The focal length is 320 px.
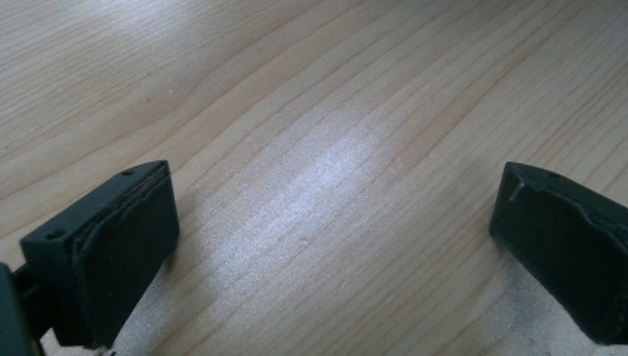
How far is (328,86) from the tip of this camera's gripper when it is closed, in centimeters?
3.6

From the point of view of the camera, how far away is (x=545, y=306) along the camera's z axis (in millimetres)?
90

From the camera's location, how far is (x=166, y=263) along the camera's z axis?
0.093 m

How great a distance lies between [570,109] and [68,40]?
18.9cm

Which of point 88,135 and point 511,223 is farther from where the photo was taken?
point 88,135

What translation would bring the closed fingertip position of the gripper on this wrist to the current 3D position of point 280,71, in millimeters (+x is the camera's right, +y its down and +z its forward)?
(-22, -41, 7)

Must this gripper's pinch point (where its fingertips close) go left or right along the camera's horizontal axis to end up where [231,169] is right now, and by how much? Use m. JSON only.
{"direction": "left", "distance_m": 0.036}

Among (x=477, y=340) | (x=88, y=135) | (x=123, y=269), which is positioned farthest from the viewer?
(x=88, y=135)

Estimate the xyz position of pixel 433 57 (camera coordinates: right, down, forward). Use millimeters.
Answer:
(46, -46, 123)

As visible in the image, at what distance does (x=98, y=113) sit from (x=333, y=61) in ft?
0.281

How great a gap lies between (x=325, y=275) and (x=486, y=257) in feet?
0.158

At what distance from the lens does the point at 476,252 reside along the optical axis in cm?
9.5

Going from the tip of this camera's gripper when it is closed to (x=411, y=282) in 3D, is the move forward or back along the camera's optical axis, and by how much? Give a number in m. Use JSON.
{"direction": "back", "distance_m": 0.020}

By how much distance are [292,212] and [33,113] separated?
0.317 ft

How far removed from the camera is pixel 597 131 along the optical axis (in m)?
0.112

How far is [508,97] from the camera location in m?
0.117

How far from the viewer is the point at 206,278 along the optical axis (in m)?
0.091

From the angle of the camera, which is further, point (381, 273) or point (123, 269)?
point (381, 273)

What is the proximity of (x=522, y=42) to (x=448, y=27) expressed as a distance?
0.030 meters

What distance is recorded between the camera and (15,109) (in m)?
0.110

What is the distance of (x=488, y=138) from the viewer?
0.360ft

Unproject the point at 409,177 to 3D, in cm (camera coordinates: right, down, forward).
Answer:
(3.1, 0.0, 10.4)

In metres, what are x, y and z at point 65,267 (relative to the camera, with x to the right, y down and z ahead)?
(-0.040, 0.014, 0.052)

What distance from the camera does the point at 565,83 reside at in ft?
0.392

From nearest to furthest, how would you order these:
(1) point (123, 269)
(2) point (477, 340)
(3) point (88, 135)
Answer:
(1) point (123, 269)
(2) point (477, 340)
(3) point (88, 135)

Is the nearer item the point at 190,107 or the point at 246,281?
the point at 246,281

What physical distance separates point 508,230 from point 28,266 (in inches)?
3.92
